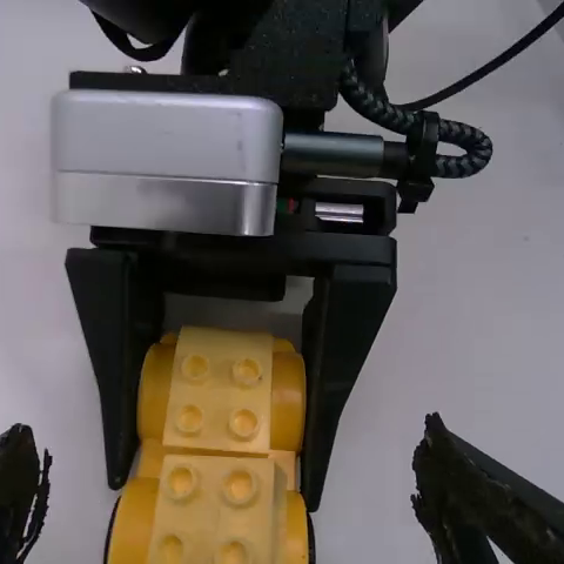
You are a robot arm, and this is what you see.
what depth is the car at 217,389 at
No need to be exact.
=> 144 mm
